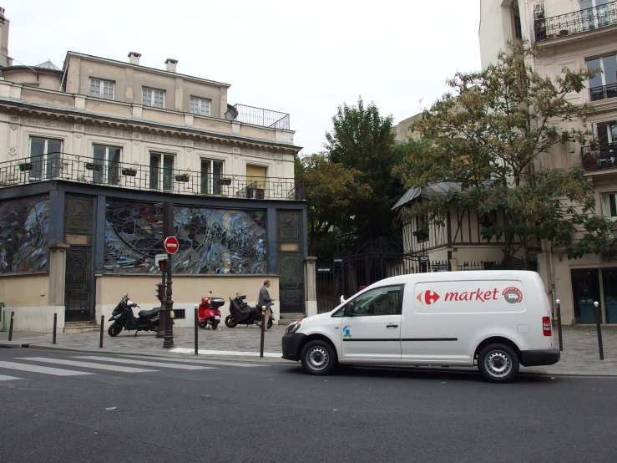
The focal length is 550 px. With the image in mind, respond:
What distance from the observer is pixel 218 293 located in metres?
23.1

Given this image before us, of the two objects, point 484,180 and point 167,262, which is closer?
point 167,262

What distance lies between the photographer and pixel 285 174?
94.1 feet

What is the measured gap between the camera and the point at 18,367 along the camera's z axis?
33.2 ft

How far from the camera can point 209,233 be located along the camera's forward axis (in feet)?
78.5

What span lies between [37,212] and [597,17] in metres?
23.7

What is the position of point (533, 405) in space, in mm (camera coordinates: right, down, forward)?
(2866, 2221, 6980)

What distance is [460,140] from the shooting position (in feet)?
70.1

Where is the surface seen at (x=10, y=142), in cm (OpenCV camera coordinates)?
(-1206, -360, 2212)

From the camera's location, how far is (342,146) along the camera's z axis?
34.9 meters

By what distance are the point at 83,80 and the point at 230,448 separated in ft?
81.2

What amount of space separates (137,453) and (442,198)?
1918 centimetres

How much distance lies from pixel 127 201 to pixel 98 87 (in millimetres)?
7606

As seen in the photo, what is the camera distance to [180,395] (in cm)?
741

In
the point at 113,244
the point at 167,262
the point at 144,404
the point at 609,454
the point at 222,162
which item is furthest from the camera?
the point at 222,162

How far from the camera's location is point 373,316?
9.64 m

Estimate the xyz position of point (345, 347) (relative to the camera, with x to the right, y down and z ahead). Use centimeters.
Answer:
(65, 205, 968)

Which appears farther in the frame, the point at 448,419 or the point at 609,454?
the point at 448,419

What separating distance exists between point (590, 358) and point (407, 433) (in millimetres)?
8096

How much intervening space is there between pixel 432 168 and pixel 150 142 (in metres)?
12.9

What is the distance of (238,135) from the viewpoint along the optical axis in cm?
2736

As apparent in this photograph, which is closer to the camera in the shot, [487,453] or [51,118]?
[487,453]

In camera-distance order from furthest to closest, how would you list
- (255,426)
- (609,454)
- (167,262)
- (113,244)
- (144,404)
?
(113,244) > (167,262) > (144,404) > (255,426) > (609,454)
